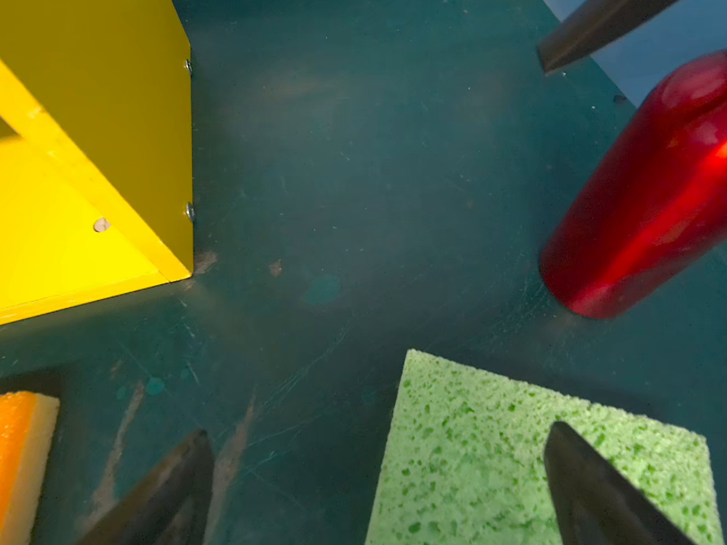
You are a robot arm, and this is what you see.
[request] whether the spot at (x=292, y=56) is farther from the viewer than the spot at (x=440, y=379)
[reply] yes
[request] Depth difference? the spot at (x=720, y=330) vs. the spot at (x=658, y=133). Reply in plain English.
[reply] Around 7.0 centimeters, I think.
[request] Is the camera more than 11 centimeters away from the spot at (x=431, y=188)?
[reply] yes
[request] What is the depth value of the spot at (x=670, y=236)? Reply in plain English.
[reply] Approximately 12.8 centimeters.
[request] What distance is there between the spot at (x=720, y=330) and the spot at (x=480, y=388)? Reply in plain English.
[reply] They're about 13.2 centimeters apart.
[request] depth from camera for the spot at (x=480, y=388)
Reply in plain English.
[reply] Maybe 15.6 centimeters.
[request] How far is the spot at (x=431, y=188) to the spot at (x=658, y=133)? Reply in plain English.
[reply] Looks like 12.2 centimeters.
